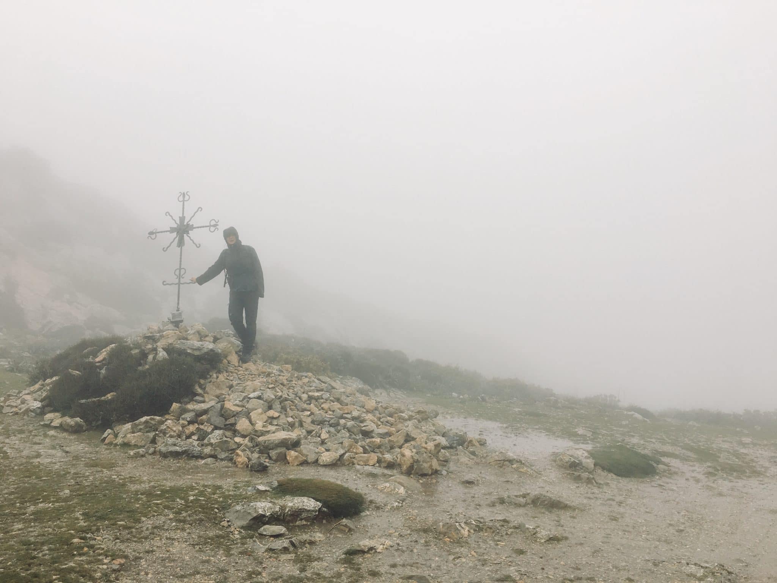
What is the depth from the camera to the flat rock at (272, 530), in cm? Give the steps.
Edges: (257, 530), (287, 531)
Physical size across the view ≈ 34.3 cm
Size in the image = sqrt((287 - 257)^2 + (531 - 530)^2) = 30 px
Focal length ≈ 430 px
Depth = focal length * physical size / size in the image = 430 * 34.3 / 30 = 491.6 cm
